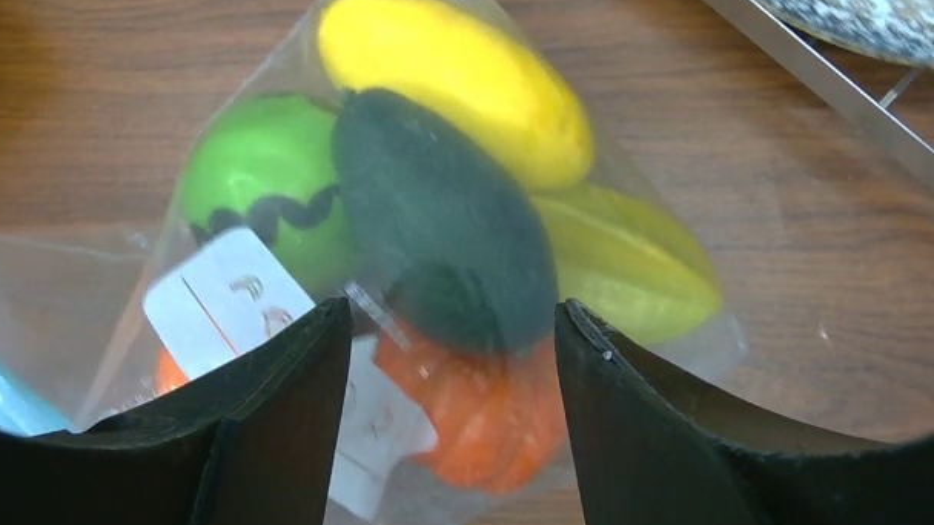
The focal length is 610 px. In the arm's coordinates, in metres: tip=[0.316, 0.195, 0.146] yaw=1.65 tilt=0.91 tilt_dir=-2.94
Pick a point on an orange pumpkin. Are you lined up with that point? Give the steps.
Orange pumpkin: at (495, 412)
Where the gripper would land if lowered vertically: (466, 300)
Offset right in the image ~ 0.007 m
Offset up in the image ~ -0.040 m
Image right, in the arm's axes = (cos(yaw), sin(yaw)) = (cos(1.65), sin(1.65)) = (-0.079, 0.997)
Image up, in the arm's axes = (-sin(yaw), cos(yaw)) = (-0.997, -0.079)
Move = offset right * image right + offset up * image up = 0.007 * (-0.079, 0.997) + (-0.040) * (-0.997, -0.079) = (0.039, 0.010) m
Target = tip + move = (0.316, 0.195) + (0.039, 0.010) = (0.355, 0.205) m
Length of the move = sqrt(0.039**2 + 0.010**2) = 0.040 m
Lined up (within 0.02 m)? 0.040 >= 0.02, so no
